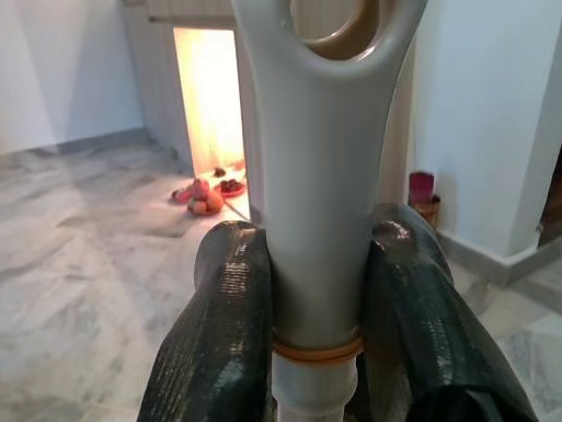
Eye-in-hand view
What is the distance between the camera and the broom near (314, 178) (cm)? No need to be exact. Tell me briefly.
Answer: About 7 cm.
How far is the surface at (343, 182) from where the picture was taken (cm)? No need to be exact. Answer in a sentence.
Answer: Its depth is about 7 cm.
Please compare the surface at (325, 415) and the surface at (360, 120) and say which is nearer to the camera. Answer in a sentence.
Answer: That would be the surface at (360, 120).
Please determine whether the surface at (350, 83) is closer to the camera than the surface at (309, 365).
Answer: Yep
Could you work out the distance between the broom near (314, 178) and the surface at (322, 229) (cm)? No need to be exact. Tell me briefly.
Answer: Approximately 1 cm.
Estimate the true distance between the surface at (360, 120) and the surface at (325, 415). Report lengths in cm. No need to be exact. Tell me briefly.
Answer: approx 8 cm
